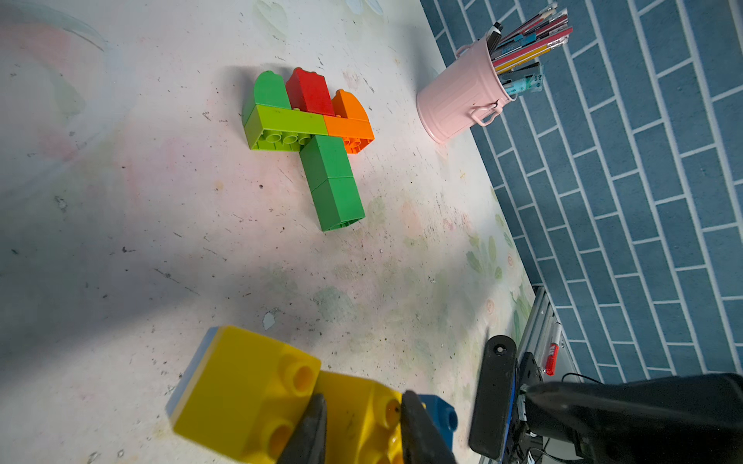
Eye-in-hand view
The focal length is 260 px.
From the end effector fingertips to the end yellow brick located at 353,425 it is 1.5cm.
